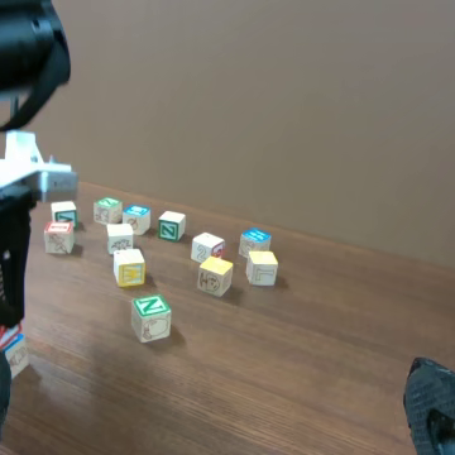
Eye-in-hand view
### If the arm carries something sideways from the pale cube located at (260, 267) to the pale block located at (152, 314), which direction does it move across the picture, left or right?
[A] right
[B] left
B

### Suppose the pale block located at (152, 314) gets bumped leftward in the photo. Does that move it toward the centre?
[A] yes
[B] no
B

